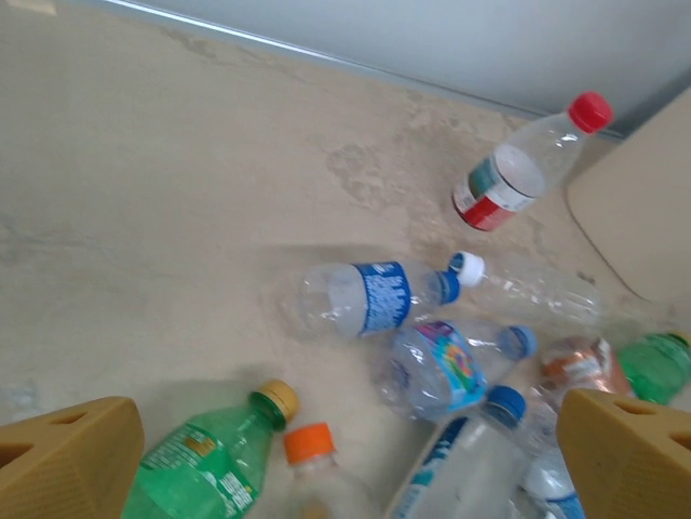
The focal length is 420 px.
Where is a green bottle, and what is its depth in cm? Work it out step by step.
Location: (205, 470)
Edge pixels: (169, 435), (264, 477)
Span in the image = √((264 − 169)² + (477 − 435)²) = 104 px
Physical span ≈ 5.7 cm
Distance from the camera = focal length × physical span / span in the image = 420 × 5.7 / 104 = 23.0 cm
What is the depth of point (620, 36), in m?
0.655
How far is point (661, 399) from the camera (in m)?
0.415
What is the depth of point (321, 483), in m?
0.251
